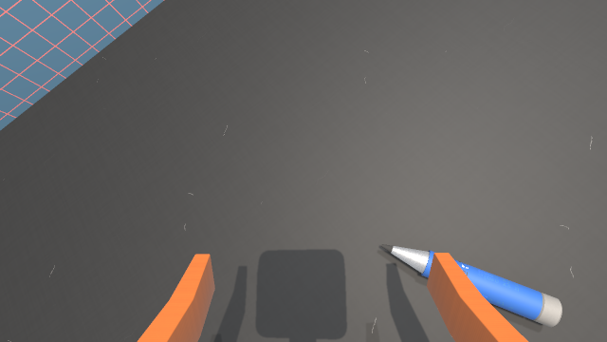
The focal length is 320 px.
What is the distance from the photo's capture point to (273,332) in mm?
217

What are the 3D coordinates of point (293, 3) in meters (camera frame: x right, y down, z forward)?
(-0.009, -0.155, 0.295)

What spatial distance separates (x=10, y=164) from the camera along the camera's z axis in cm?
31.0

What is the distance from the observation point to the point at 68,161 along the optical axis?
29.6cm

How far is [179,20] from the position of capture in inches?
12.53

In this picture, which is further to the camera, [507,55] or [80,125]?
[80,125]

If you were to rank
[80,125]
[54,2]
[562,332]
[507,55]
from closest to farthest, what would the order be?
[562,332], [507,55], [80,125], [54,2]

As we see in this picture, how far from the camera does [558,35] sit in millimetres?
235

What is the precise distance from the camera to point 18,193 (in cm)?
29.8

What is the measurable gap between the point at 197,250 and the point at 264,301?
6.5 cm

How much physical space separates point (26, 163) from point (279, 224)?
0.861ft

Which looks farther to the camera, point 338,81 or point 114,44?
point 114,44

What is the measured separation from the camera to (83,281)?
25.7cm

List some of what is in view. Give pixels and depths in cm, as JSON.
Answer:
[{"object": "marker", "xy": [492, 288], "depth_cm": 18.3}]

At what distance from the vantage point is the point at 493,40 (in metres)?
0.244

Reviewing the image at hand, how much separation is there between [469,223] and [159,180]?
0.789 ft

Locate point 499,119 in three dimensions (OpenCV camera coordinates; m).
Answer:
(0.139, -0.037, 0.226)

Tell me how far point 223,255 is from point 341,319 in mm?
97
